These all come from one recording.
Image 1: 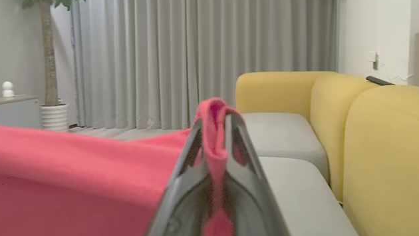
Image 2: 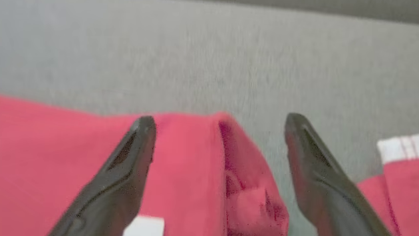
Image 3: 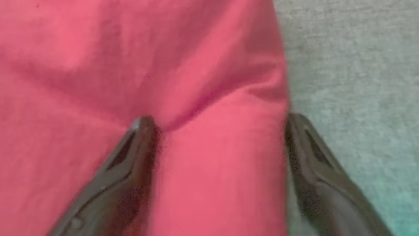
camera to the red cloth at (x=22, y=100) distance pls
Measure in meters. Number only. 0.1
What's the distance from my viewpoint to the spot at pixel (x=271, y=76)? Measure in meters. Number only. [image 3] 0.1
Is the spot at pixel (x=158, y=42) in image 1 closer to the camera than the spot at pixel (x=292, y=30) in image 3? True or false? false
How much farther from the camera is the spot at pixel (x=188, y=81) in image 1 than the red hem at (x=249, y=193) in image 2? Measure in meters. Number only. 3.5
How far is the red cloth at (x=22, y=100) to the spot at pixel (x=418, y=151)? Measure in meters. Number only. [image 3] 0.1
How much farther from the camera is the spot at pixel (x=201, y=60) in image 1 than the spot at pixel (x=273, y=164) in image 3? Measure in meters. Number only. 3.5
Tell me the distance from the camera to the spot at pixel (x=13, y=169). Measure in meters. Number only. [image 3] 0.1
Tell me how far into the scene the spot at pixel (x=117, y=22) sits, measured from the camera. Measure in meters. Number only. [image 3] 0.1
